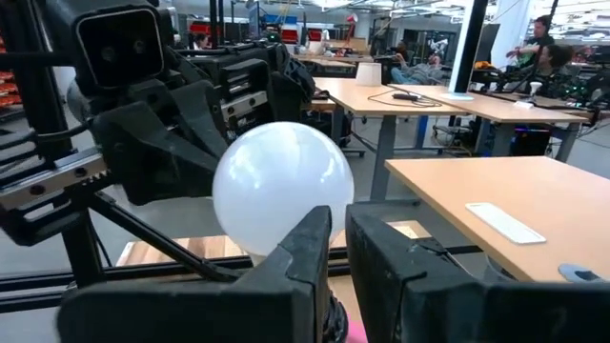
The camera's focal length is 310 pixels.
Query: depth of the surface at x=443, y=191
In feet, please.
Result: The surface at x=443, y=191 sits about 3 feet away.
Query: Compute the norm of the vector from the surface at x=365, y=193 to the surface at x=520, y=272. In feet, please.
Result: Looks like 6 feet.
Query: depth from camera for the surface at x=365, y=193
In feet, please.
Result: Somewhere near 8 feet.
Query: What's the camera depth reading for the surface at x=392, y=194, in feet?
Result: Its depth is about 8 feet.
